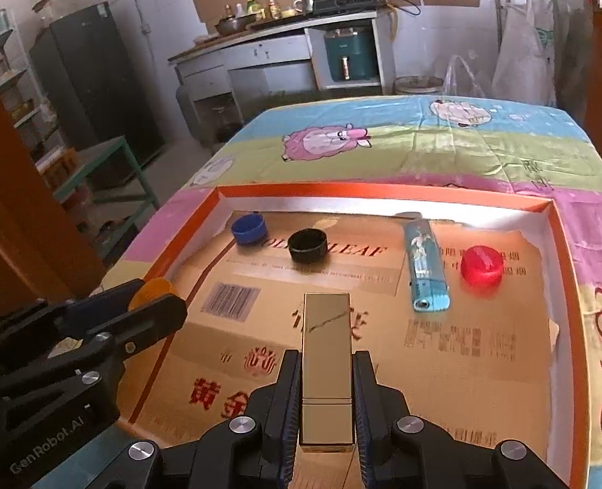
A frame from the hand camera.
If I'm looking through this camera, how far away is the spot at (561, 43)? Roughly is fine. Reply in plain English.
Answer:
Close to 87 cm.
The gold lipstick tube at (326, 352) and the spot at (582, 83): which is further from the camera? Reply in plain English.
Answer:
Probably the spot at (582, 83).
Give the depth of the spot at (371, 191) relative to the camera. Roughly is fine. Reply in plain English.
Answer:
Close to 26 cm.
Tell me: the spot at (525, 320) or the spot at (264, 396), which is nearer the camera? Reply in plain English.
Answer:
The spot at (264, 396) is closer.
